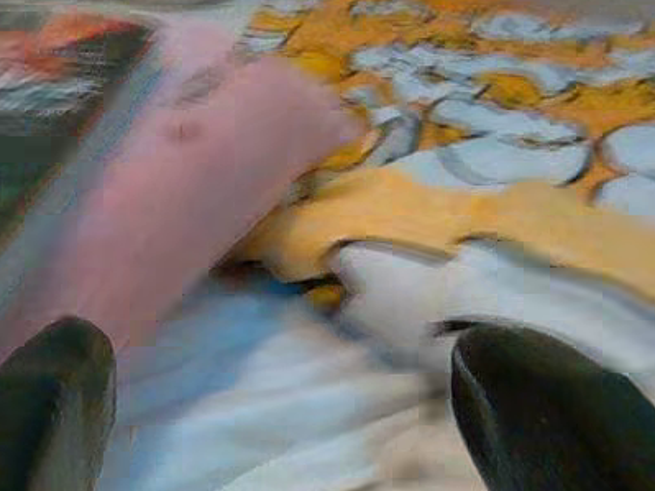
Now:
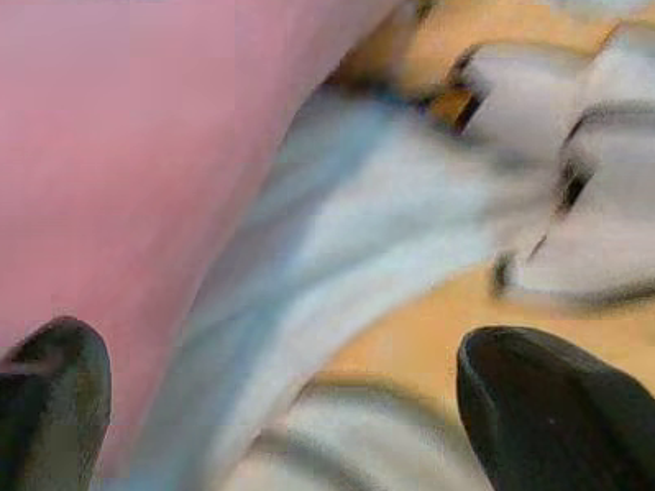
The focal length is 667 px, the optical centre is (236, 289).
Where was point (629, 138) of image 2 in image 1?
hidden
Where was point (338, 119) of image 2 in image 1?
[214, 314]
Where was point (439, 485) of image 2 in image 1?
out of view
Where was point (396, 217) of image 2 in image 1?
[264, 428]
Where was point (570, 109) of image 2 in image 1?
[431, 312]
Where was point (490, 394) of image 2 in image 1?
on the gripper
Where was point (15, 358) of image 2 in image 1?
on the gripper
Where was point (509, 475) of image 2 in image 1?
on the gripper
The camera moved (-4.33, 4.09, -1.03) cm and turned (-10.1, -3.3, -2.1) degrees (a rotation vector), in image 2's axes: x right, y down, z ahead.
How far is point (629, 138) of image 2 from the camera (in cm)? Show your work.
Same point in image 1: hidden, so can't triangulate
Estimated depth ≈ 25.6 cm
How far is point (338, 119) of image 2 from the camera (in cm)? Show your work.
Same point in image 1: (214, 314)
Lens distortion: small
With the camera's turn undone = (214, 314) rotated by (10.1, 3.3, 2.1) degrees = (254, 196)
Disparity in x = 254 - 338 = -84 px
Pixels from centre = 254 - 236 = 18 px
Depth = (focal length × move right - pixels from centre × move ahead) / disparity = (667 × (-4.33) - 18 × (-1.03)) / (-84) = (-2888.11 - (-18.54)) / (-84) = -2869.57 / (-84) = 34.2 cm
